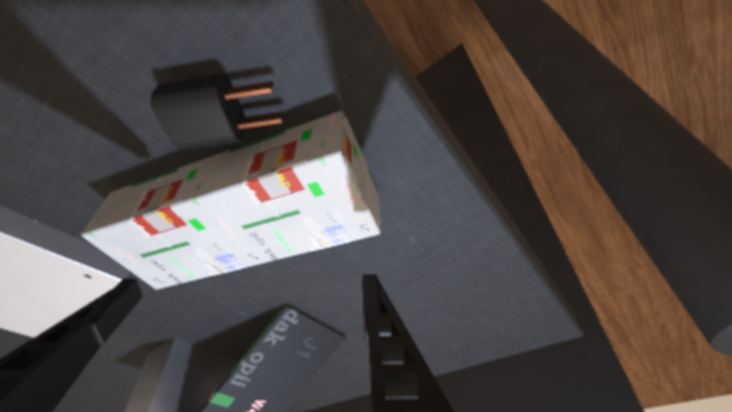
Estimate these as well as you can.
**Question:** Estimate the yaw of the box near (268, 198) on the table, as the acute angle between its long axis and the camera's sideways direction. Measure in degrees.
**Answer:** 20°.

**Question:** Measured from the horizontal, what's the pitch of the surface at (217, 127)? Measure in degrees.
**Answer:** 0°.

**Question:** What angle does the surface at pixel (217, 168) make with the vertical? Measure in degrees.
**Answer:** 0°.

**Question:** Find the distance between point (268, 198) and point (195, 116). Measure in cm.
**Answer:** 4.1 centimetres.

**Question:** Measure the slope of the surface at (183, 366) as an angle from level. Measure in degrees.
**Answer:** 90°.

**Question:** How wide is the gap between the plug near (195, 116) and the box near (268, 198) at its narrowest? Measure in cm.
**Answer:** 0.8 centimetres.

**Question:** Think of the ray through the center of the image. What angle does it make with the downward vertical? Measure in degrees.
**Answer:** 43°.

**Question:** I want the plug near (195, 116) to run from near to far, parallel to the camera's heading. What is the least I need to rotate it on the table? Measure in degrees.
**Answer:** 83°.

